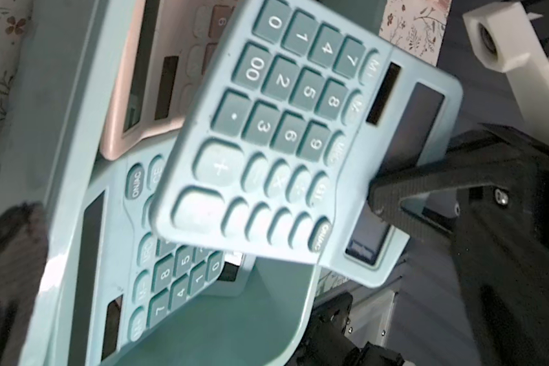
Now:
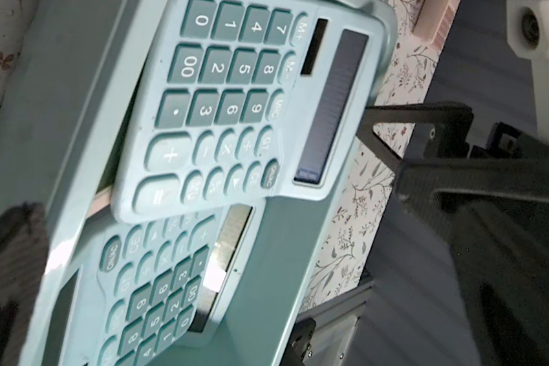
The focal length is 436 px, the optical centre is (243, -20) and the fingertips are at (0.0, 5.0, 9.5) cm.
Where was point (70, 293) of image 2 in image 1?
[97, 217]
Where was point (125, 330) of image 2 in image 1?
[156, 265]
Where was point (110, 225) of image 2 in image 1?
[131, 152]
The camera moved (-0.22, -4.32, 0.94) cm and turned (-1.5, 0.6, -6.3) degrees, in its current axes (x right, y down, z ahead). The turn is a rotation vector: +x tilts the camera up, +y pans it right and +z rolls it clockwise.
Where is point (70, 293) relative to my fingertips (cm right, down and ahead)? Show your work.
In image 1: (97, 217)
Lens distortion: small
Corrected for the turn = (97, 217) rotated by (1.5, -0.6, 6.3) degrees = (70, 186)
Parallax in y = 186 - 293 = -107 px
Pixels from centre = 186 - (-20) = 206 px
Depth = (focal length * move down - pixels from centre * move ahead) / parallax = (436 * (-4.32) - 206 * 0.94) / (-107) = (-1883.52 - 193.64) / (-107) = -2077.16 / (-107) = 19.4 cm
Right of the camera: about -7.7 cm
Down from the camera: about 13.1 cm
From the fingertips = (right, down, depth) - fingertips = (-7.7, 13.1, 19.4) - (0.0, 5.0, 9.5) = (-7.7, 8.1, 9.9) cm
Is that point where the fingertips would close? no
